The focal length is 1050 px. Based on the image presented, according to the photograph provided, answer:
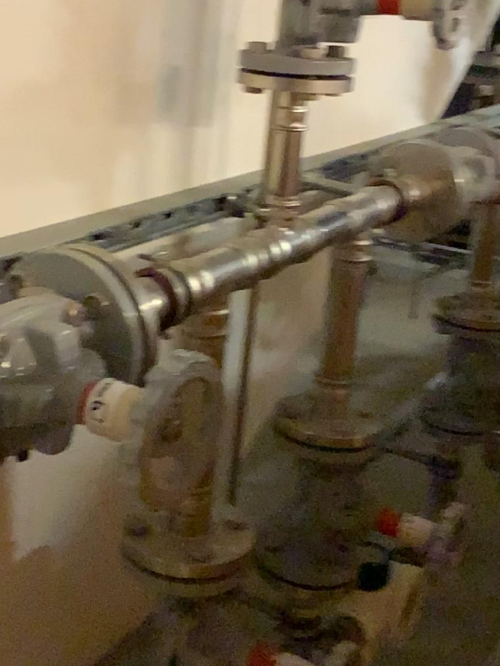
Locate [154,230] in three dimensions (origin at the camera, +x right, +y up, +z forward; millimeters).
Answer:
(-110, 118, 1202)

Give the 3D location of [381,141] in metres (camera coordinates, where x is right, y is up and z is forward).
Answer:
(0.23, 0.33, 1.83)

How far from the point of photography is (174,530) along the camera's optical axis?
4.16ft

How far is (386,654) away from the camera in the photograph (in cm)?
255

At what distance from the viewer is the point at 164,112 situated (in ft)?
4.41

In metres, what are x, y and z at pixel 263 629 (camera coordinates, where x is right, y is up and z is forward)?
(0.02, -0.37, 1.35)

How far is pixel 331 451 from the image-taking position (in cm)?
165

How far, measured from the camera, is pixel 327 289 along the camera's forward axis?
6.06 ft

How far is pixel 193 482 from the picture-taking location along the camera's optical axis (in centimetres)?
96

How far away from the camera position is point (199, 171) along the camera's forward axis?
1.45 m

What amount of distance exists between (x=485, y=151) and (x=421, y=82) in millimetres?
305

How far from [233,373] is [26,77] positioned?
0.53 m

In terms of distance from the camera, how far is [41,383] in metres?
0.83

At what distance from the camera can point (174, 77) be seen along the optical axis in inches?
52.9
